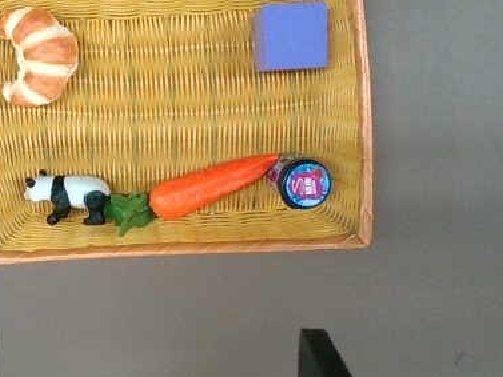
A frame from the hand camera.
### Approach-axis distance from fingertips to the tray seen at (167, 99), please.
~403 mm

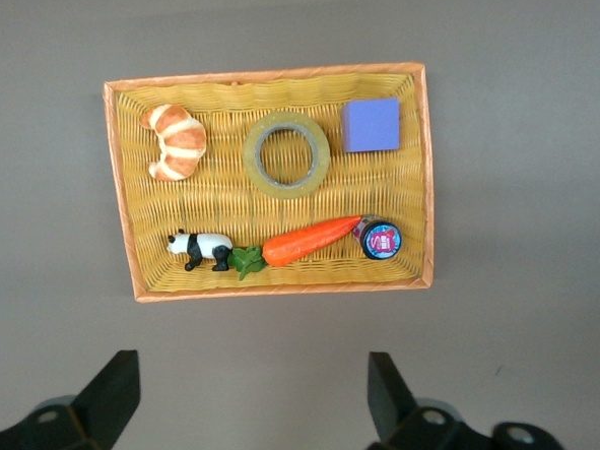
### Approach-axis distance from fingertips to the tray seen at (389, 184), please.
~389 mm

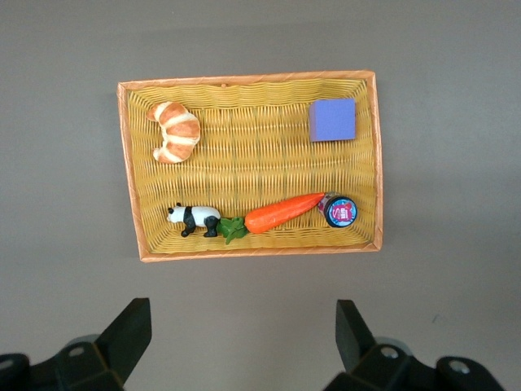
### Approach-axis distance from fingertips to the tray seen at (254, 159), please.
~393 mm

